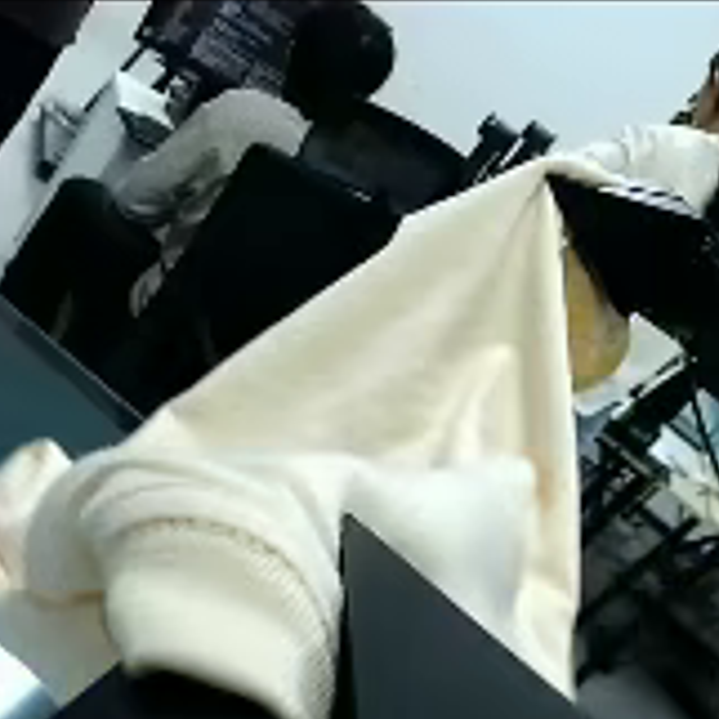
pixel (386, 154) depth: 1.90 meters
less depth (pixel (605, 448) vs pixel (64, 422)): pixel (64, 422)
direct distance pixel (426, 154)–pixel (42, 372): 0.89 meters
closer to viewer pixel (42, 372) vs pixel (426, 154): pixel (42, 372)
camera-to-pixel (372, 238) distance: 1.86 meters
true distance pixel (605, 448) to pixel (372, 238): 1.00 meters
